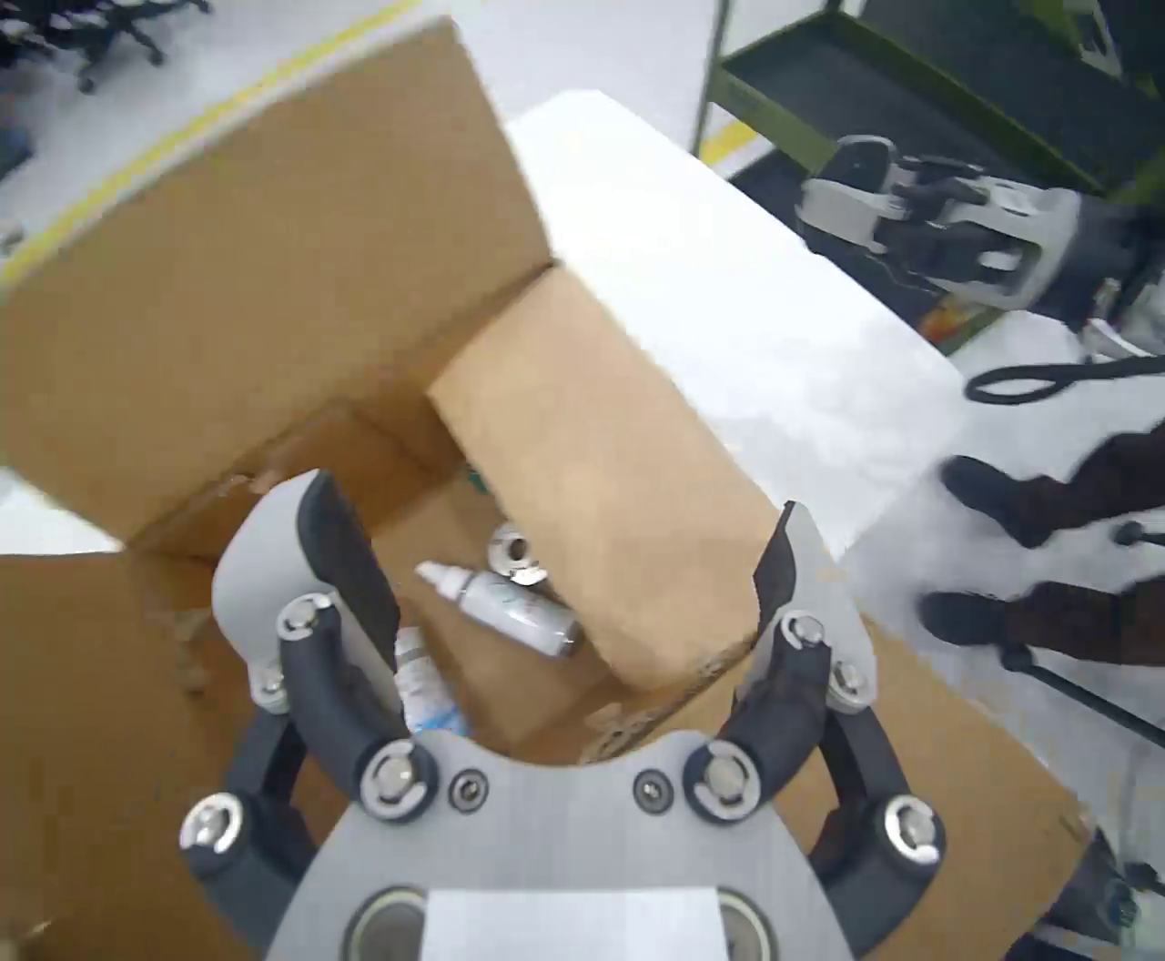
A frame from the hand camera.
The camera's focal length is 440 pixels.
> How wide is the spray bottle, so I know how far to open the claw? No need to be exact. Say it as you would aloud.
thirty-eight millimetres
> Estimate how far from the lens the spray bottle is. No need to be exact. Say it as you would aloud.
three hundred thirty-two millimetres
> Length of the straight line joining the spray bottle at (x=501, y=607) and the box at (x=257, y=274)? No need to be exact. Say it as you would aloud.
two hundred fifty-seven millimetres
